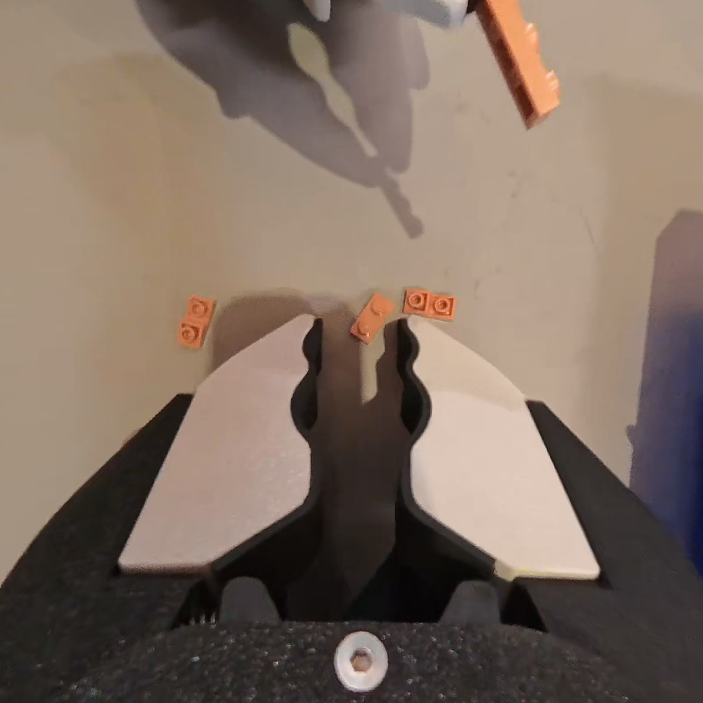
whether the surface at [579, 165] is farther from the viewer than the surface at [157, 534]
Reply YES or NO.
YES

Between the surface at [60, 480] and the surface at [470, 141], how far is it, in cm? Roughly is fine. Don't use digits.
eighteen centimetres

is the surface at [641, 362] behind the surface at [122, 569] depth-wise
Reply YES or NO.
YES

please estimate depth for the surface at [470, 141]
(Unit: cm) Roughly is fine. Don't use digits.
sixteen centimetres

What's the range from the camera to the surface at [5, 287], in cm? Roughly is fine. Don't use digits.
fifteen centimetres

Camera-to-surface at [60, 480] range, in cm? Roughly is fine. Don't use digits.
fourteen centimetres

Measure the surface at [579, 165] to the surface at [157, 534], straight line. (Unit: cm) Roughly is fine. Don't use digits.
seventeen centimetres

